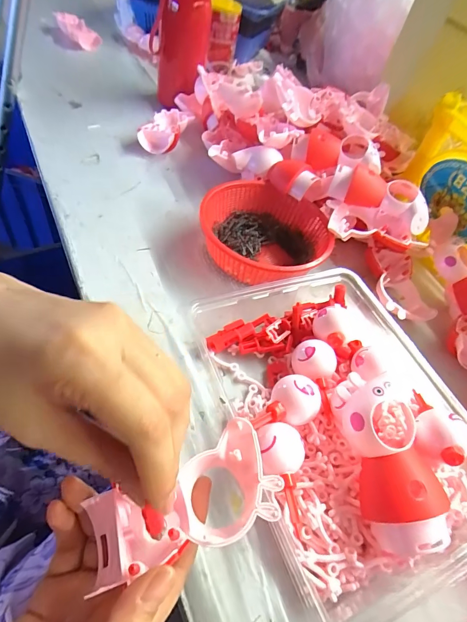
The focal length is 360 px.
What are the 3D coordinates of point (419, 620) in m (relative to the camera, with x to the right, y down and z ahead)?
(0.114, 0.190, 0.219)

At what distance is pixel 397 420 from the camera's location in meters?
0.261

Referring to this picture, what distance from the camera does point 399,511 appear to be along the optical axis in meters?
0.205

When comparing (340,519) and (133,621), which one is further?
(340,519)

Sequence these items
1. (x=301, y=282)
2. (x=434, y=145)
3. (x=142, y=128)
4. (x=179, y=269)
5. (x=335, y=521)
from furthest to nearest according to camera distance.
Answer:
(x=142, y=128), (x=434, y=145), (x=179, y=269), (x=301, y=282), (x=335, y=521)

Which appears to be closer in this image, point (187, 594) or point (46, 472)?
point (187, 594)

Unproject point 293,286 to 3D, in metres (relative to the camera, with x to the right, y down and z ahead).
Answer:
(0.053, -0.021, 0.314)

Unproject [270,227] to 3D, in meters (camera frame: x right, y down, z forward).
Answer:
(0.042, -0.095, 0.405)

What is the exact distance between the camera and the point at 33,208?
109.8 centimetres

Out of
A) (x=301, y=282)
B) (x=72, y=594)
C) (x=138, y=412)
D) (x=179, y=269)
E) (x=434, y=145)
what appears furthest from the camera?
(x=434, y=145)

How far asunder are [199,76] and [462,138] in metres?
0.359

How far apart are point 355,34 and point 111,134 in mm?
491

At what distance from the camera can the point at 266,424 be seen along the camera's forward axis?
9.33 inches

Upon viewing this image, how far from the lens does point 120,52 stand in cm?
68.8

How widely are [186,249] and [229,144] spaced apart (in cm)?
16.6

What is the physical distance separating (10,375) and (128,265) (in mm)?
220

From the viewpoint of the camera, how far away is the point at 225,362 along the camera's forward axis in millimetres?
298

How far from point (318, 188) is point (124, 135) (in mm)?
285

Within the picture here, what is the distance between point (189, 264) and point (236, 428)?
202 mm

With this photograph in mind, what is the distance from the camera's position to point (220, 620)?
0.201m

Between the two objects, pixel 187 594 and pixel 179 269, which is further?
pixel 179 269

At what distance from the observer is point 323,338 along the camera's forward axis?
28.9 centimetres

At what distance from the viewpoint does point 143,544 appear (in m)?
0.192
